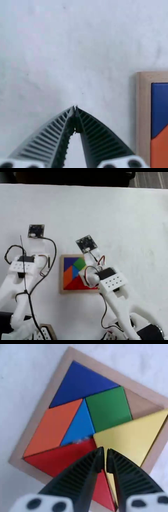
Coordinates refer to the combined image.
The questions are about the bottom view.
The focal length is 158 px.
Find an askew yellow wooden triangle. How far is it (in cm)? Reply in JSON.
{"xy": [136, 439], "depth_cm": 14.5}
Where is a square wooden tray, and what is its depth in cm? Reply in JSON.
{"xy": [140, 405], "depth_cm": 14.5}
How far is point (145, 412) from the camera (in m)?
0.145
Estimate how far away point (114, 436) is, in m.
0.144
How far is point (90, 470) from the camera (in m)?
0.101
